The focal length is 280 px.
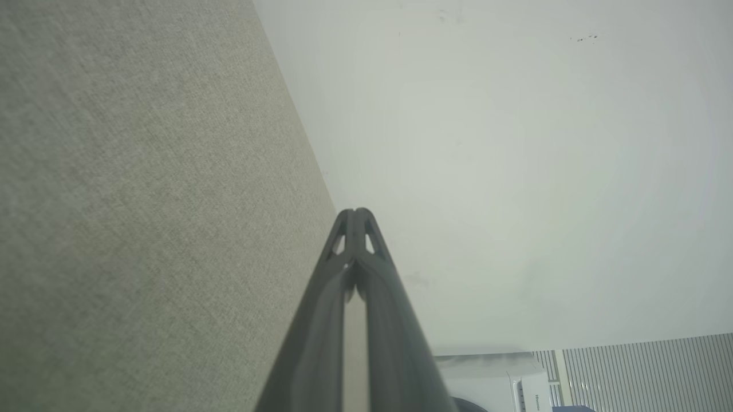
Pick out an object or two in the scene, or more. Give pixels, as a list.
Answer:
- white machine (493, 380)

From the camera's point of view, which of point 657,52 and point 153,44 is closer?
point 153,44

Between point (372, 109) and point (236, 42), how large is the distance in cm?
37.9

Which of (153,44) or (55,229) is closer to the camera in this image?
(55,229)

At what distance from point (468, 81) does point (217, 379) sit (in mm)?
612

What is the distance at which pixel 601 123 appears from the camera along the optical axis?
59.7 cm

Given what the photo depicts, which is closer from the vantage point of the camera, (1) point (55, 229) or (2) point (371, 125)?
(1) point (55, 229)

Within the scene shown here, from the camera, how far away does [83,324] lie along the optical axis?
11.6 cm

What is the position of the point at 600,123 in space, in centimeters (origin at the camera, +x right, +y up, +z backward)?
(51.8, 16.1, -59.7)

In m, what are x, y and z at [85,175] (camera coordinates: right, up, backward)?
(-0.130, 0.010, -0.124)

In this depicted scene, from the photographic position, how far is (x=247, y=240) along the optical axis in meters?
0.23

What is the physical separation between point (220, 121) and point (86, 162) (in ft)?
0.34

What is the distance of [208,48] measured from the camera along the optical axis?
21.7cm

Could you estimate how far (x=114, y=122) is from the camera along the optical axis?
139 millimetres

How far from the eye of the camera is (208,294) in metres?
0.18

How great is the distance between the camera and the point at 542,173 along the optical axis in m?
0.67

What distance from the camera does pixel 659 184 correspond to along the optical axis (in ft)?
2.16

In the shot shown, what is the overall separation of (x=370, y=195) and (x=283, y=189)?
458 millimetres
